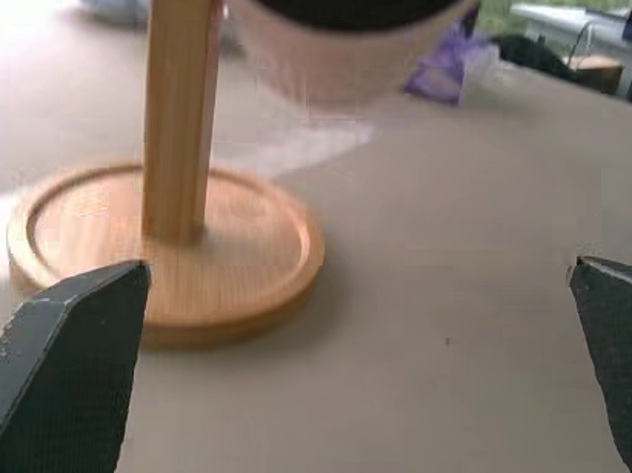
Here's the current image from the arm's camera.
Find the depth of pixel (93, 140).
About 35.9 centimetres.
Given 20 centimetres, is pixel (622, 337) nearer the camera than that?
Yes.
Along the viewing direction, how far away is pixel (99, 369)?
About 7.8 centimetres.
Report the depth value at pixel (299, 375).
About 21.2 centimetres.
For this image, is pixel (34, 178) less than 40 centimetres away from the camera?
Yes.
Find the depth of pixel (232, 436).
About 18.3 centimetres.
